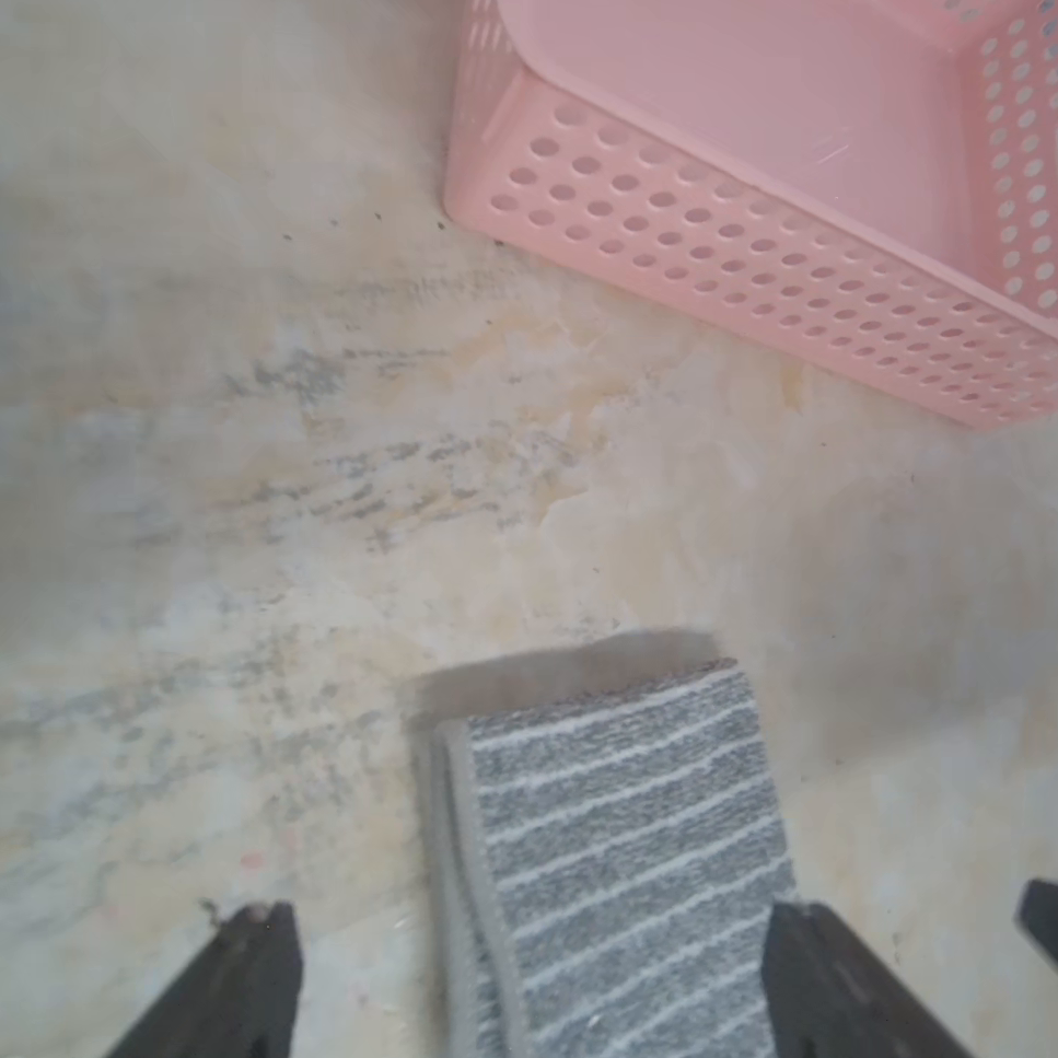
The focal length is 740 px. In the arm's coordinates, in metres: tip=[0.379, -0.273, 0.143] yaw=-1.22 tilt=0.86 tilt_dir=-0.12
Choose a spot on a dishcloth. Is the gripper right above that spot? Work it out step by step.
Dishcloth: at (606, 830)
Going straight down, the gripper lands at: (293, 808)
Gap right in the image ≈ 0.093 m
Gap up in the image ≈ -0.011 m
Image right, in the arm's axes = (cos(yaw), sin(yaw)) = (cos(-1.22), sin(-1.22)) = (0.344, -0.939)
Image up, in the arm's axes = (-sin(yaw), cos(yaw)) = (0.939, 0.344)
Move = gap right × image right + gap up × image up = 0.093 × (0.344, -0.939) + (-0.011) × (0.939, 0.344) = (0.022, -0.091) m
New position = tip + move = (0.379, -0.273) + (0.022, -0.091) = (0.401, -0.364) m
Length of the move = √(0.022² + (-0.091)²) = 0.094 m
Lined up (within 0.02 m)? 0.094 ≥ 0.02, so no
